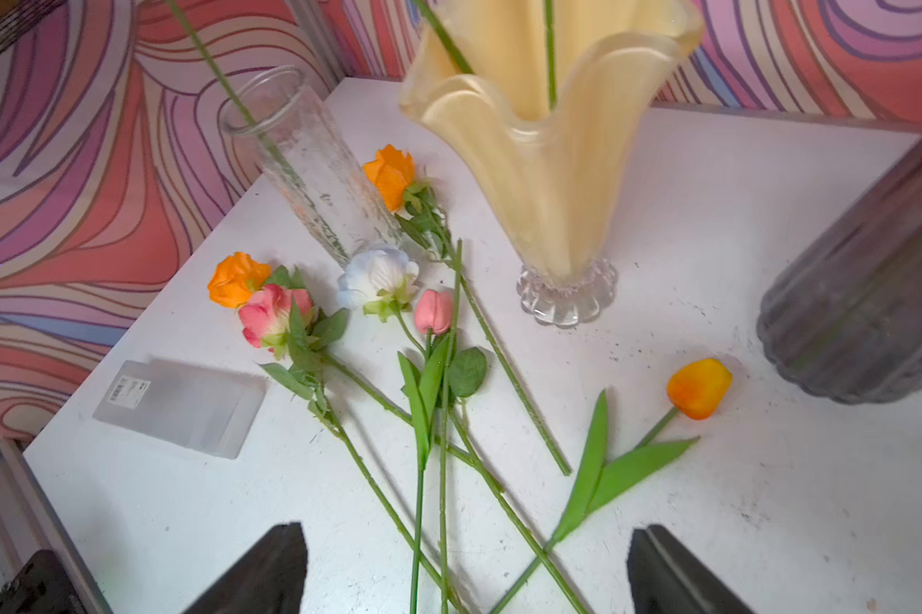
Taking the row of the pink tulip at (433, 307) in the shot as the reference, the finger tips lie below it.
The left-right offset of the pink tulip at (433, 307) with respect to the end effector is 0.04m left.
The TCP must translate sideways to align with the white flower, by 0.10m left.
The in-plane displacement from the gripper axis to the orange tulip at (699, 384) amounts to 0.16m right and 0.07m down.
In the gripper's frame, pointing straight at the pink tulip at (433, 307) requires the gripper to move down.
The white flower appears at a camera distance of 0.38m.
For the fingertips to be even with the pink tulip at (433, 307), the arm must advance 0.28m.
